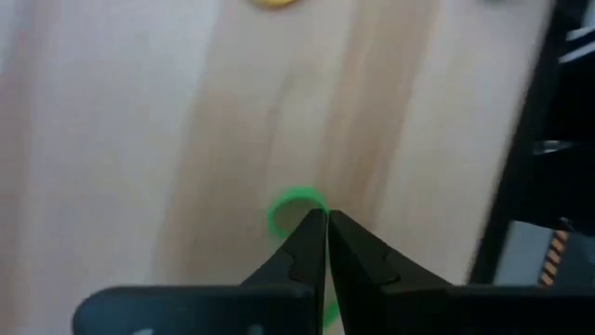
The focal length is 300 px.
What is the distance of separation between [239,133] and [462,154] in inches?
3.85

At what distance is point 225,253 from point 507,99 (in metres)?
0.14

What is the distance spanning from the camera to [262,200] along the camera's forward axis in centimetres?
10.4

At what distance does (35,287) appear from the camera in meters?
0.09

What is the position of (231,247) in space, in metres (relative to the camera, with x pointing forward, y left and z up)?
(0.102, 0.023, -0.026)

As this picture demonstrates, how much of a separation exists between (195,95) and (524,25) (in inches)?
5.72

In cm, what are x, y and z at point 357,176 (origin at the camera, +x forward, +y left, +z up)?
(11.5, -2.2, -0.2)

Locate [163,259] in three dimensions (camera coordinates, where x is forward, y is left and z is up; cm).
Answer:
(9.5, 4.4, -2.8)

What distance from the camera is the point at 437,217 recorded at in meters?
0.13

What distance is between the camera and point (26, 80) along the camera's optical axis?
7.7cm

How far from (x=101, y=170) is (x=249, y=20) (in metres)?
0.06

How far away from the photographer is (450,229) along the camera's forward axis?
136 mm

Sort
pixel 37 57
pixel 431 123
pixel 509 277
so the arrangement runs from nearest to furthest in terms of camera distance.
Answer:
pixel 37 57, pixel 431 123, pixel 509 277

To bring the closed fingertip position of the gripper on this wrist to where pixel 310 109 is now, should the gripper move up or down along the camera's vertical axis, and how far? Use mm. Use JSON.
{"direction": "up", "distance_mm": 40}

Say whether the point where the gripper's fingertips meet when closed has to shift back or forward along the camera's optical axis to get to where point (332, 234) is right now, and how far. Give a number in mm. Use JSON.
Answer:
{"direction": "back", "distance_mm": 17}

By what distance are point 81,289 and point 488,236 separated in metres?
0.17

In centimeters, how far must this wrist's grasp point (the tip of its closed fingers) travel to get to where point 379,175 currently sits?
2.9

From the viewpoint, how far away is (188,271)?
99mm

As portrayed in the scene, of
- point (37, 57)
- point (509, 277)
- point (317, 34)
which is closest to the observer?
point (37, 57)

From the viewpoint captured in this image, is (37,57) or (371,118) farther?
(371,118)

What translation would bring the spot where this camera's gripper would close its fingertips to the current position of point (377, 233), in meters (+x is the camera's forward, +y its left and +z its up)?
(0.013, -0.022, -0.006)

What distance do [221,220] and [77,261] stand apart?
42mm

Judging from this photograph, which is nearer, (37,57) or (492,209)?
(37,57)

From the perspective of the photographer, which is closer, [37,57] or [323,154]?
[37,57]

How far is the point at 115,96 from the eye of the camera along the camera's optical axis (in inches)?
3.33

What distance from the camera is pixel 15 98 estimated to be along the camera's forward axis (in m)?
0.08

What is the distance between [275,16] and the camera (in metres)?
0.10
